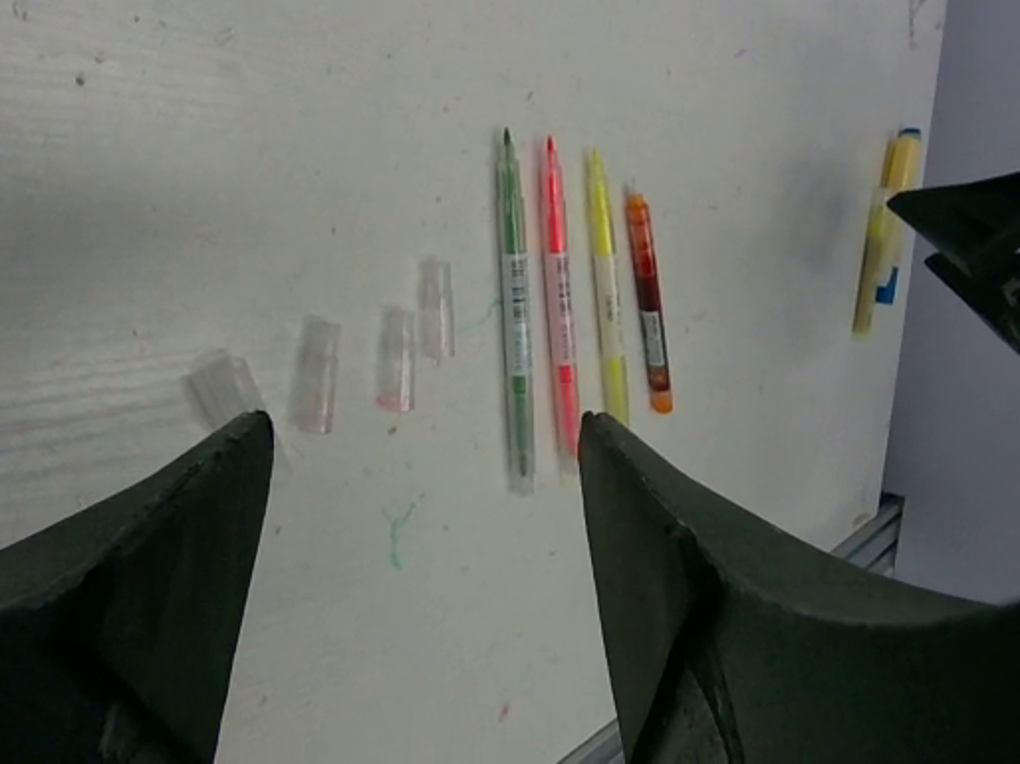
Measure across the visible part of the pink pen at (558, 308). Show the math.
Physical span ≈ 13.5 cm
Edges: (547, 141), (569, 456)
Apparent span = √((569 − 547)² + (456 − 141)²) = 316 px
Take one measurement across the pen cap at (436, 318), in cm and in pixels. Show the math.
Physical span ≈ 3.7 cm
Edges: (436, 258), (436, 362)
Apparent span = 362 − 258 = 104 px
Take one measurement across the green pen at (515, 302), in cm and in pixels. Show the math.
Physical span ≈ 14.6 cm
Edges: (508, 131), (524, 492)
Apparent span = √((524 − 508)² + (492 − 131)²) = 361 px
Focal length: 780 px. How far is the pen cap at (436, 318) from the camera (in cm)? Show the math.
Depth = focal length × physical span / apparent span = 780 × 3.7 / 104 = 27.8 cm
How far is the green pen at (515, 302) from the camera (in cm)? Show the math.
Depth = focal length × physical span / apparent span = 780 × 14.6 / 361 = 31.5 cm
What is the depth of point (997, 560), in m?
0.710
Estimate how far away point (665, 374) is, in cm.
37.9
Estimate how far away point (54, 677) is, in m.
0.067
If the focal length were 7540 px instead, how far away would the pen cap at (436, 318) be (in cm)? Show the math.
Depth = focal length × physical span / apparent span = 7540 × 3.7 / 104 = 268.2 cm
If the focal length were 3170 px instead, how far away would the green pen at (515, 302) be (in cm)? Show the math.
Depth = focal length × physical span / apparent span = 3170 × 14.6 / 361 = 128.2 cm
